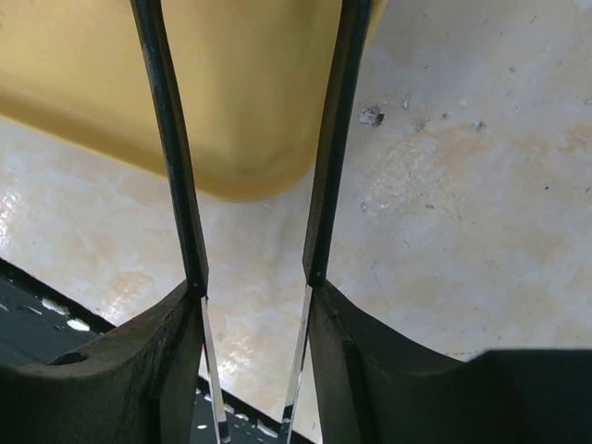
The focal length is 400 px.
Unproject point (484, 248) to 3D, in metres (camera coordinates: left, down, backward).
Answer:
(-0.086, 0.012, -0.188)

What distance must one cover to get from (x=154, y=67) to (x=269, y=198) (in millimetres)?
84

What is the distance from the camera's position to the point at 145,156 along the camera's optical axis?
0.16 meters

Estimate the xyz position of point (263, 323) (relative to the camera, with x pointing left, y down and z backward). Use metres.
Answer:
(0.017, 0.053, -0.207)

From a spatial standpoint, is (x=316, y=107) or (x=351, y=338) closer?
(x=351, y=338)

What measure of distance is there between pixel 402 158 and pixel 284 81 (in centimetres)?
5.9

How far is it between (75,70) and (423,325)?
195mm

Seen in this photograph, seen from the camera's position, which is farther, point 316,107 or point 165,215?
point 165,215

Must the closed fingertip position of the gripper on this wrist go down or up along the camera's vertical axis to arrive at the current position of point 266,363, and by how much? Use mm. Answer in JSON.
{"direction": "down", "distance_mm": 56}

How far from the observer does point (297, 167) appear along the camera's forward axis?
0.17 metres

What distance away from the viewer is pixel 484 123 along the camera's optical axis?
0.17 meters

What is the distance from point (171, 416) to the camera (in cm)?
8.7

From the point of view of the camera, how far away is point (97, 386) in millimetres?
49

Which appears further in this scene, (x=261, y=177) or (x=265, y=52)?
(x=261, y=177)

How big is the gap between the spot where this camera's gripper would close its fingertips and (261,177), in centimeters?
4.7

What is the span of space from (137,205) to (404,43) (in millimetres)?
133

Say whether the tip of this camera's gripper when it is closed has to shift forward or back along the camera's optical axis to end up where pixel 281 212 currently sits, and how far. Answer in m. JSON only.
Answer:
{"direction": "forward", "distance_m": 0.034}

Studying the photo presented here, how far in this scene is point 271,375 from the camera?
0.725 ft

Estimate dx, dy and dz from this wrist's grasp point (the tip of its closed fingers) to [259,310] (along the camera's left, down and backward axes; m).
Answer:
(0.005, 0.024, -0.056)

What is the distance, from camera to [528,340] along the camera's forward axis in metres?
0.21

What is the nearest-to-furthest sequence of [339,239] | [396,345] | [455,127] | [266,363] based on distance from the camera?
[396,345] < [455,127] < [339,239] < [266,363]

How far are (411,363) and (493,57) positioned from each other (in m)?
0.14

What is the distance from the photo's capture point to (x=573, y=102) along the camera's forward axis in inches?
6.38

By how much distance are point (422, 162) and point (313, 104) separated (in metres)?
0.05

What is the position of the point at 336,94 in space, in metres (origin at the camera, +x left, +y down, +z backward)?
(-0.012, -0.040, -0.127)

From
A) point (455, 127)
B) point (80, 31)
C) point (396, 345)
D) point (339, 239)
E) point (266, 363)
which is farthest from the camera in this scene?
point (266, 363)

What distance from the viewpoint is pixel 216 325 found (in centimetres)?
20.8
